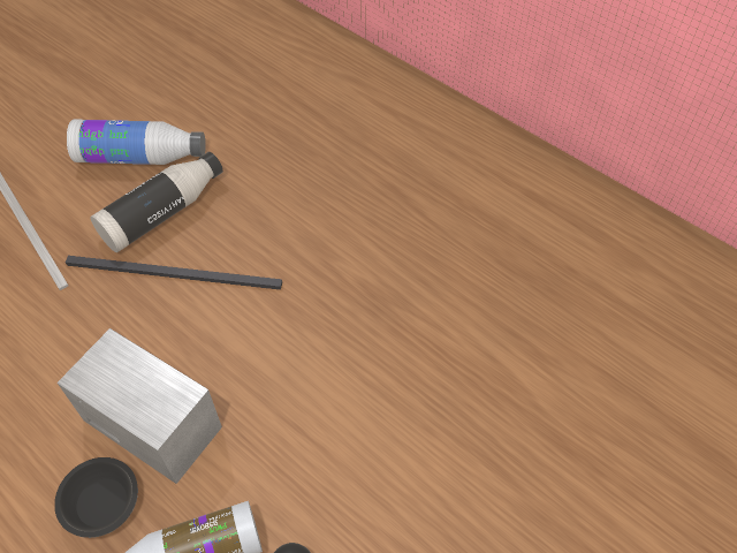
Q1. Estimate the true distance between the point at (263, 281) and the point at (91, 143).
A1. 11.1 inches

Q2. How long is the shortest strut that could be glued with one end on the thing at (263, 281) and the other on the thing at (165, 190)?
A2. 0.4 inches

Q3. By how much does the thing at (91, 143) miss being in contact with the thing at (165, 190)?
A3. 0.3 inches

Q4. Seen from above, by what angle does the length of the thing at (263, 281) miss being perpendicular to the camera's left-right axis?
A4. 83°

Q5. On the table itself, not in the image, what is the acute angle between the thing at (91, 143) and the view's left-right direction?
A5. 2°

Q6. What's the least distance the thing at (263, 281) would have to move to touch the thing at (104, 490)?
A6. 8.7 inches

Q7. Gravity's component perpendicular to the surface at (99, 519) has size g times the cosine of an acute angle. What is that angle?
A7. 0°

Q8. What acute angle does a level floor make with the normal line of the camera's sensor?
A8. 55°

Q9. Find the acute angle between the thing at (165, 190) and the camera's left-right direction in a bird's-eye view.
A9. 45°

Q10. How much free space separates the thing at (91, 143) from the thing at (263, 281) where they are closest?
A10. 5.3 inches

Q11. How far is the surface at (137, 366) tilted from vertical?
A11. 90°

